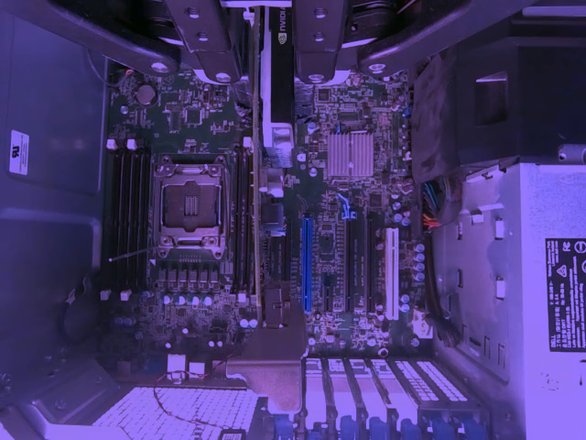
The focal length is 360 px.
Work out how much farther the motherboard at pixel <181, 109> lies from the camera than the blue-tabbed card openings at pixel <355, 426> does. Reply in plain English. 13.7 centimeters.
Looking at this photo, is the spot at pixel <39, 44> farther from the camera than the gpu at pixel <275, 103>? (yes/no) Yes.
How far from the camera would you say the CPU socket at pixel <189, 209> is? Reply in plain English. Close to 36.0 centimeters.
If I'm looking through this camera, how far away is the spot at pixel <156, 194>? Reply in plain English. Roughly 36.3 centimeters from the viewpoint.
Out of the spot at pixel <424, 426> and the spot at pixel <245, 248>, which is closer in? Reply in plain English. The nearer one is the spot at pixel <424, 426>.
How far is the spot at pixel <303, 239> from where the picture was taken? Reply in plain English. 35.1 centimeters, roughly.
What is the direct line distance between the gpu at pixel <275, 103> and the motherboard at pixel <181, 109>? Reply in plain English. About 27.9 centimeters, straight-line.
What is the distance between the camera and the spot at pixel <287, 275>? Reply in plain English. It's 35.1 centimeters away.
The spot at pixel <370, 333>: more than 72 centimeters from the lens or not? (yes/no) No.
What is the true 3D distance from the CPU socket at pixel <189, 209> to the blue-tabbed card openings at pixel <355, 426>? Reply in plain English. Close to 24.0 centimeters.
